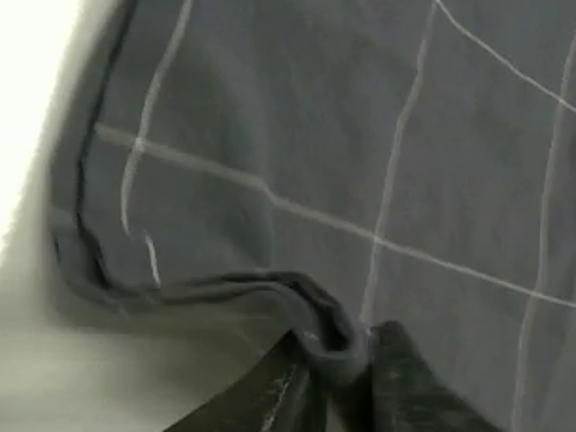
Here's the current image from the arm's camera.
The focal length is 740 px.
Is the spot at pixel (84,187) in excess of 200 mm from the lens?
no
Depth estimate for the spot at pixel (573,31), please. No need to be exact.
That's 335 mm.
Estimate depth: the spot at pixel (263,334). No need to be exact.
Estimated at 188 mm.
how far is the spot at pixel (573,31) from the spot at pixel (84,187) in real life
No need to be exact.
The distance is about 255 mm.
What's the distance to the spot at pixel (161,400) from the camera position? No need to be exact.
About 182 mm.
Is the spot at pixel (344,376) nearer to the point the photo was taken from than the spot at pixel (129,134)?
yes
